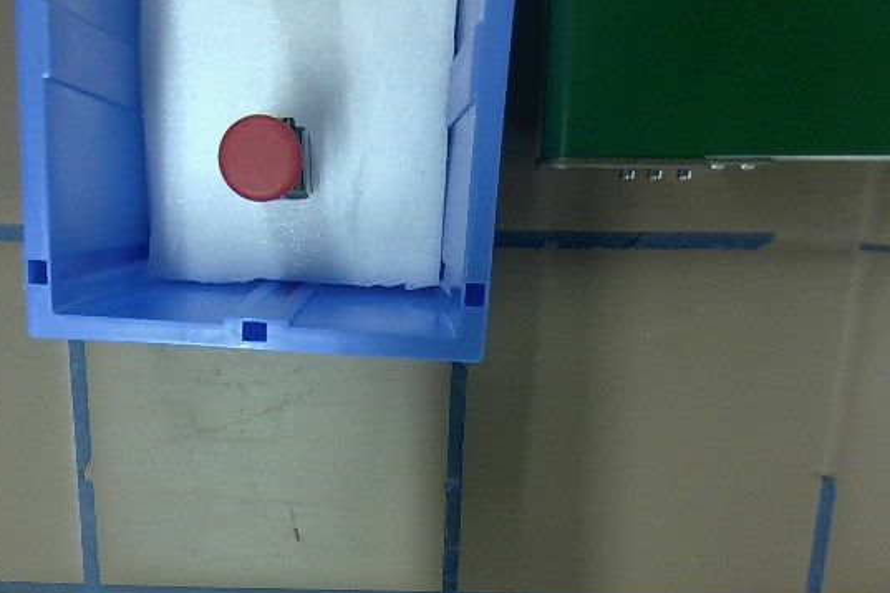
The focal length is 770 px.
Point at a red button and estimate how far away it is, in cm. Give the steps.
Location: (261, 156)
Edge pixels: (264, 115), (264, 201)
Apparent size = 201 − 115 = 86 px
Physical size ≈ 3.7 cm
Depth = focal length × physical size ÷ apparent size = 770 × 3.7 ÷ 86 = 33.1 cm
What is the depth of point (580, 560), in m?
0.505
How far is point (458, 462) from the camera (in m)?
0.491
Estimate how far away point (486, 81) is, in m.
0.310
